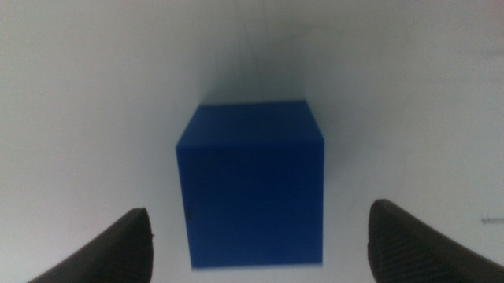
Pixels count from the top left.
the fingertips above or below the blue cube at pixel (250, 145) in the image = below
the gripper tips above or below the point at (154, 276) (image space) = above
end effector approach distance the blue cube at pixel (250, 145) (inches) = 0.5
